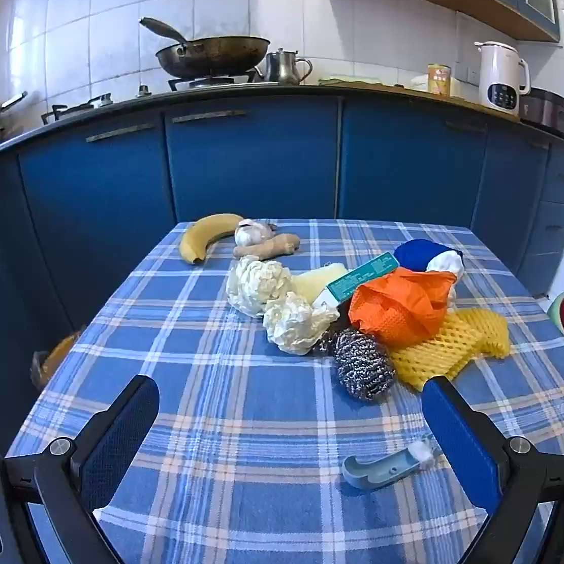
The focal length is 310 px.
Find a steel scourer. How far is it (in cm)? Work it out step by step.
Location: (362, 365)
Endpoints: (337, 375), (383, 348)
Apparent span = √((383 − 337)² + (375 − 348)²) = 53 px
Actual span ≈ 4.0 cm
Depth = focal length × actual span ÷ apparent span = 310 × 4.0 ÷ 53 = 23.4 cm
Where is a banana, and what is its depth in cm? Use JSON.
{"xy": [207, 235], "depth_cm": 45.0}
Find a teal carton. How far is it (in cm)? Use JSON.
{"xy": [359, 281], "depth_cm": 27.7}
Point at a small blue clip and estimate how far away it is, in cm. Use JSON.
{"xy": [379, 469], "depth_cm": 17.0}
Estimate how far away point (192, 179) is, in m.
0.626
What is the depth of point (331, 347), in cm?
26.5
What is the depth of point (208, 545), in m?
0.131
